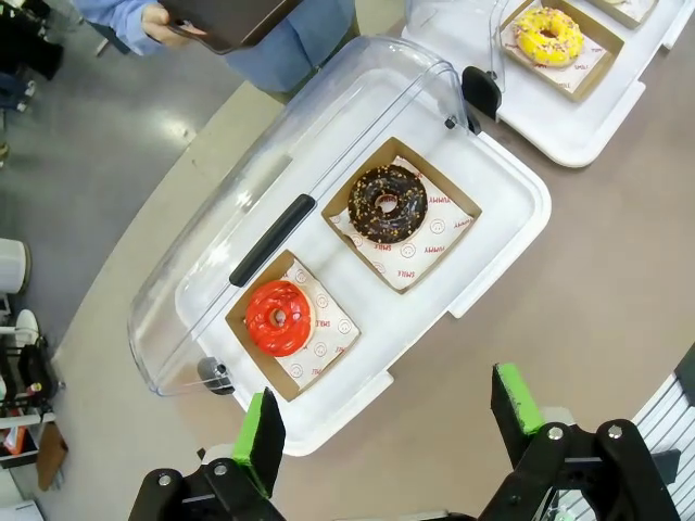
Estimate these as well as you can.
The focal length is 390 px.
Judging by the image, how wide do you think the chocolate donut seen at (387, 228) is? It's about 9.0cm across.
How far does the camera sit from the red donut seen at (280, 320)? Close to 47.5cm.
